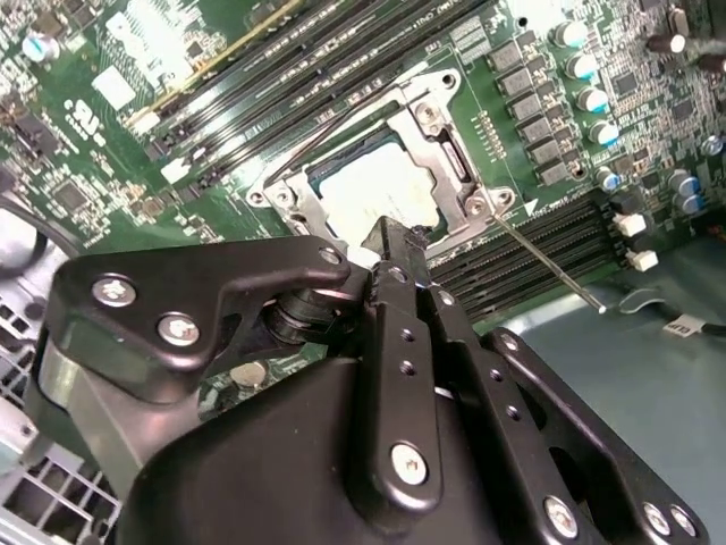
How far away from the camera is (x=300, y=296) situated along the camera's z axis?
10.5 cm

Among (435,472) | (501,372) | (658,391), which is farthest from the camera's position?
(658,391)

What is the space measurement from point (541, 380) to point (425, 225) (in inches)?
4.04

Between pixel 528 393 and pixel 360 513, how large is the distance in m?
0.06

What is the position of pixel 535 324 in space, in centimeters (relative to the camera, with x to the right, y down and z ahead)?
(8.8, 2.7, 22.5)

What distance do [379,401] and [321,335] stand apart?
0.136 feet

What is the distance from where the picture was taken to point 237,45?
16.8cm

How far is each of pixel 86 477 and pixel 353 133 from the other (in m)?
0.23

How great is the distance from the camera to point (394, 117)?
0.17 metres

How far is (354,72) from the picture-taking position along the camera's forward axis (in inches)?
6.73

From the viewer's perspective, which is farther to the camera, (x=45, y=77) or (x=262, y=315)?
(x=45, y=77)

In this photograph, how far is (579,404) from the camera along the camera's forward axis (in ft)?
0.34

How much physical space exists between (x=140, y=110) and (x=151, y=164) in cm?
2.3

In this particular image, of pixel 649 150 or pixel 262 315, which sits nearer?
pixel 262 315

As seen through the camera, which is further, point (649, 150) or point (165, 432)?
point (649, 150)

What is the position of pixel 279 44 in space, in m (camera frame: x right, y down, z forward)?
(-0.030, -0.084, 0.166)

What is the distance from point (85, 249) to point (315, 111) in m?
0.13

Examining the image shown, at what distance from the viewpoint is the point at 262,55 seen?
0.17 meters

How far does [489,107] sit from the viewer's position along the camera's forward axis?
7.00 inches

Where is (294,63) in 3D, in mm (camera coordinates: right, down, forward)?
(-25, -78, 169)

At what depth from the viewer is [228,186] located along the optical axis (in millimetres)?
199

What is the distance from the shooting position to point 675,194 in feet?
0.63

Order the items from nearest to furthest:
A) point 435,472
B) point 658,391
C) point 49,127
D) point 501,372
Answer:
1. point 435,472
2. point 501,372
3. point 658,391
4. point 49,127
